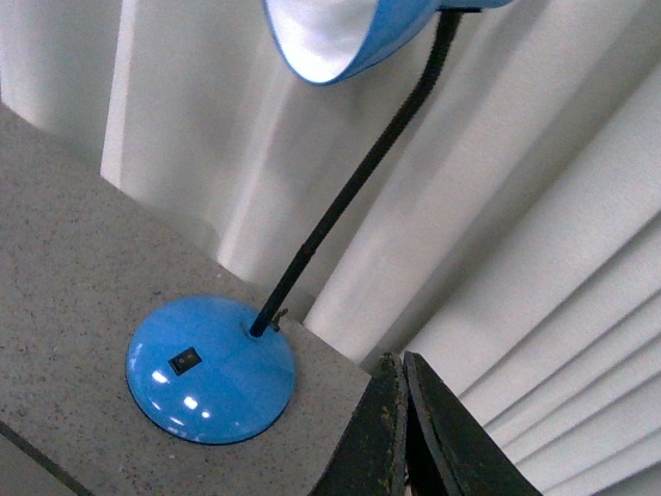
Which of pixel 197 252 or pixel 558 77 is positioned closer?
pixel 558 77

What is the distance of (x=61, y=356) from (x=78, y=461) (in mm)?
85

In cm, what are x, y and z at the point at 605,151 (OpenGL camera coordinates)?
(17.6, 6.2, -29.7)

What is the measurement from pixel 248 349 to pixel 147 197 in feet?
0.746

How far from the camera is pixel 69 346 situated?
0.373 meters

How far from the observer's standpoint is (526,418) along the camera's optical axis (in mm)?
410

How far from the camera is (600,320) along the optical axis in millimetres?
331

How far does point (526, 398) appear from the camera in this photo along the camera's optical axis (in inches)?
15.76

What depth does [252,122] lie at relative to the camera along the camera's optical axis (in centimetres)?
44.7

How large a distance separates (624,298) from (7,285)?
1.532 ft

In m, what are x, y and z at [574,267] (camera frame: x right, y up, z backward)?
(0.168, -0.013, -0.320)

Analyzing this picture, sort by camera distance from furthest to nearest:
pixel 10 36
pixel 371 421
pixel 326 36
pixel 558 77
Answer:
pixel 10 36 > pixel 558 77 > pixel 326 36 > pixel 371 421

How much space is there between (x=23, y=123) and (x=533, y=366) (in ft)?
1.900

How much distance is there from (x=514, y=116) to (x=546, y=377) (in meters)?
0.212

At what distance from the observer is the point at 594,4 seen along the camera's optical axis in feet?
0.853

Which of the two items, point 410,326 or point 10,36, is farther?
point 10,36

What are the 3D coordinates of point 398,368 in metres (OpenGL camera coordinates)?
(0.013, -0.023, -0.090)

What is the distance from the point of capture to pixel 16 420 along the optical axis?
0.320 metres

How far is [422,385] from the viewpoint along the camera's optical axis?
83 millimetres

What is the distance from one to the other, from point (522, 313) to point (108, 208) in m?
0.410

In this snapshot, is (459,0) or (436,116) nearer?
(459,0)

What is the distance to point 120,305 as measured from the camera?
1.373 feet

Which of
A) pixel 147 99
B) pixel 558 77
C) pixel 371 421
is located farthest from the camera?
pixel 147 99
